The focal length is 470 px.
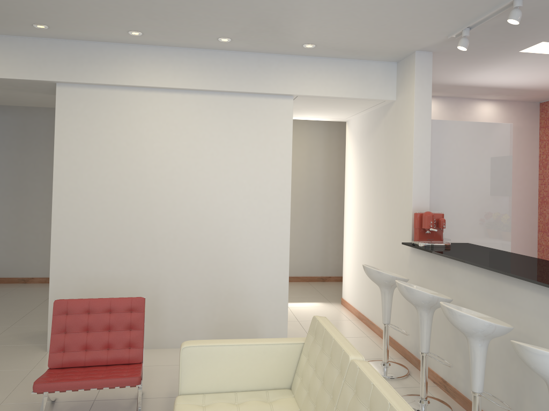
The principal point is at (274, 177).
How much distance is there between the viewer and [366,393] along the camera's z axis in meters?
2.05

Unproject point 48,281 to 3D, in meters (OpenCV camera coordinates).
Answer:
(-3.84, 1.77, 8.08)

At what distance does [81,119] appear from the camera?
4927mm

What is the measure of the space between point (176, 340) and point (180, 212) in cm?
136

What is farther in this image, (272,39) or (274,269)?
(274,269)

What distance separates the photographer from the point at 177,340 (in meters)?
5.04

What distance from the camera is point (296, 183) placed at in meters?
8.78

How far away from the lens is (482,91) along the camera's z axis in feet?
22.4

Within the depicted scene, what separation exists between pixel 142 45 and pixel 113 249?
2159mm

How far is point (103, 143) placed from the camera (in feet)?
16.3

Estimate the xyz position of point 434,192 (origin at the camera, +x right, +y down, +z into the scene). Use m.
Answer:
(1.72, 0.17, 5.11)

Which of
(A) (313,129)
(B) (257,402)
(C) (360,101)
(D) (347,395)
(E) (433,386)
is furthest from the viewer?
(A) (313,129)

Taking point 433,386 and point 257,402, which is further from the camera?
point 433,386

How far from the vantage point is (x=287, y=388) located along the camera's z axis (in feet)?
10.0

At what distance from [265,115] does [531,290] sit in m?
3.11

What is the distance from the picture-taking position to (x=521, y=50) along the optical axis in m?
4.79

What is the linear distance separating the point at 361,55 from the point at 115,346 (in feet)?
12.2

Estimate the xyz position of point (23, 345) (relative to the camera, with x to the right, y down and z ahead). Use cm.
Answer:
(-264, 178, 500)

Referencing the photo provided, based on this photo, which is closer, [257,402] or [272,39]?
[257,402]

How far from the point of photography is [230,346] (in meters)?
3.01

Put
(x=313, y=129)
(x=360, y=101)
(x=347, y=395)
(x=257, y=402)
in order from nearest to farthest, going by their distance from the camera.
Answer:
(x=347, y=395)
(x=257, y=402)
(x=360, y=101)
(x=313, y=129)

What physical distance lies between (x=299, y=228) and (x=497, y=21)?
547 cm

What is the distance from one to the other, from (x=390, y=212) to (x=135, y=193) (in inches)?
112
